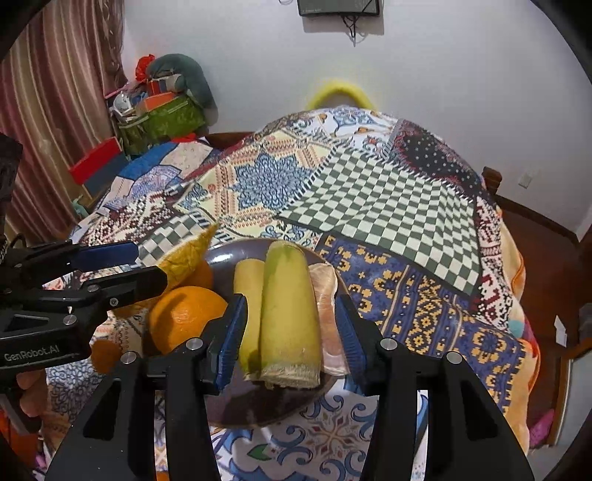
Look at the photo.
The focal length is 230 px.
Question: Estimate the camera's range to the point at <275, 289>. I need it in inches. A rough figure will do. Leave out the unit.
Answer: 6

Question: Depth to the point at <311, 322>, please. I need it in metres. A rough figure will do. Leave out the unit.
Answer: 0.13

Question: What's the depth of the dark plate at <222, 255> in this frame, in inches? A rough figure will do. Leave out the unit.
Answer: 10

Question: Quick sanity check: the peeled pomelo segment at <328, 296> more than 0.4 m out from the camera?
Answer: No.

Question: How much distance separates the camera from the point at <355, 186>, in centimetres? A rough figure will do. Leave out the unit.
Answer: 32

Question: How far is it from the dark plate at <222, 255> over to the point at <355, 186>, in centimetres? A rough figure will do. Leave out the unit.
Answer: 21

